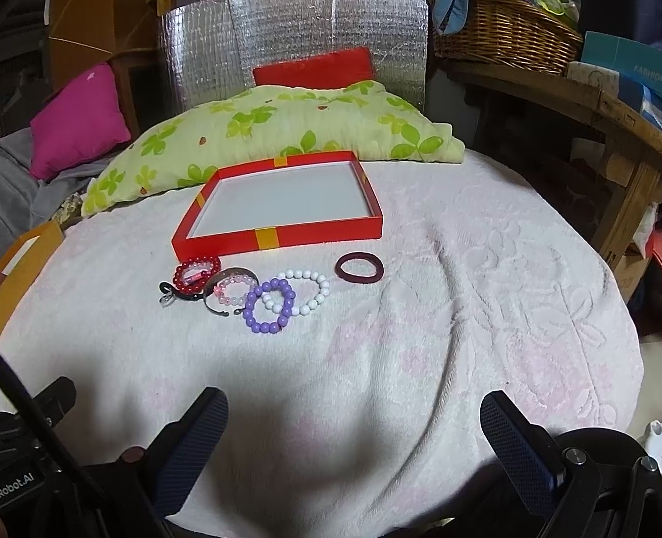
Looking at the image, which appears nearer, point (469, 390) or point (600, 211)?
point (469, 390)

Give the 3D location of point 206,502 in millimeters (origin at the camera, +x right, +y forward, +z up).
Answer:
(-101, 168, -173)

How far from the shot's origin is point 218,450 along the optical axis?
0.191 metres

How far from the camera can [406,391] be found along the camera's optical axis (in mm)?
221

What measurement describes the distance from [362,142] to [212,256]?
37.2 centimetres

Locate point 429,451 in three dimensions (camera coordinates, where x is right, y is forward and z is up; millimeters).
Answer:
(73, 190, -136)

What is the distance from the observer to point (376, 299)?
289mm

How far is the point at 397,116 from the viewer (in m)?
0.571

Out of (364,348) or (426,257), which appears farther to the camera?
(426,257)

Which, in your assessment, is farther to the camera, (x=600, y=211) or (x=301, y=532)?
(x=600, y=211)

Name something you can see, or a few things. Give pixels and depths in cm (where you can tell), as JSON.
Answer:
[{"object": "metal bangle", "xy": [234, 291]}, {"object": "dark maroon ring", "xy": [359, 267]}, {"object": "wooden shelf", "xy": [644, 126]}, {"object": "shallow red box", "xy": [278, 239], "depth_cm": 35.5}, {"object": "wicker basket", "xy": [505, 37]}]

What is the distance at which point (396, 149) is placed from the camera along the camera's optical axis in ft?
1.856

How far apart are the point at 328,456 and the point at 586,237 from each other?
0.797 meters

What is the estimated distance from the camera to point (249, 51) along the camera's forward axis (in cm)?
88.6

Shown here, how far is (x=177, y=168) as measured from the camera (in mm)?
556

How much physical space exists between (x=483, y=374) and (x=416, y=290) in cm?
10.9

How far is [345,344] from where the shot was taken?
0.253 m

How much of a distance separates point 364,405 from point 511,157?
1118mm
